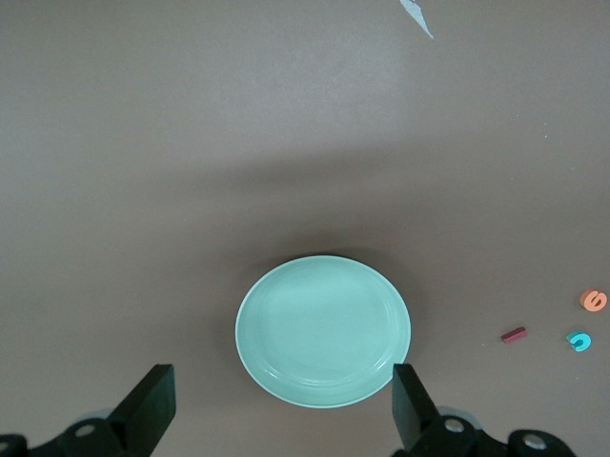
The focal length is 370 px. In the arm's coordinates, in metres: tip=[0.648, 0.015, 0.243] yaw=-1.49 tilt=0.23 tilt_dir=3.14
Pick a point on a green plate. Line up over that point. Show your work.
Green plate: pixel (322, 327)
Spot straight below the gripper: (302, 217)
Gap right in the image ≈ 0.021 m
Gap up in the image ≈ -0.133 m
Image right, in the arm's axes = (cos(yaw), sin(yaw)) = (cos(-1.49), sin(-1.49)) = (0.081, -0.997)
Image up, in the arm's axes = (-sin(yaw), cos(yaw)) = (0.997, 0.081)
Move = gap right · image right + gap up · image up = 0.021 · (0.081, -0.997) + (-0.133) · (0.997, 0.081) = (-0.131, -0.032) m
Target = tip + move = (0.648, 0.015) + (-0.131, -0.032) = (0.517, -0.017) m
Distance to move = √((-0.131)² + (-0.032)²) = 0.135 m
Lined up before moving (within 0.02 m)? 0.135 ≥ 0.02, so no
